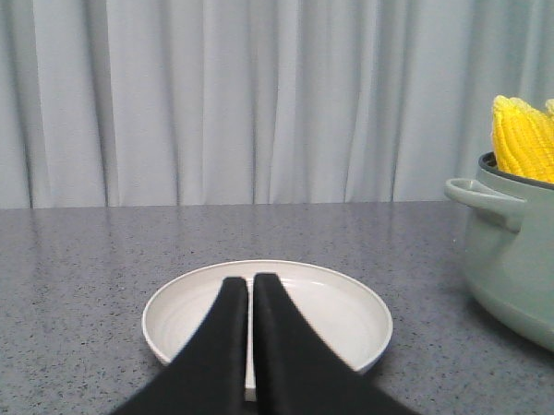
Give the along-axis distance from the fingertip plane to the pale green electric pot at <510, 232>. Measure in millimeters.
207 mm.

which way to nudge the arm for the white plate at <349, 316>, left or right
Right.

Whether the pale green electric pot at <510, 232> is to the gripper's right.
Yes.

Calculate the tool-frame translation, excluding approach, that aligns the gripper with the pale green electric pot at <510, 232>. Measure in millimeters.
Right by 200 mm, down by 85 mm.

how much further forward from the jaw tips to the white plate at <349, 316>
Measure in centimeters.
21.8 cm.

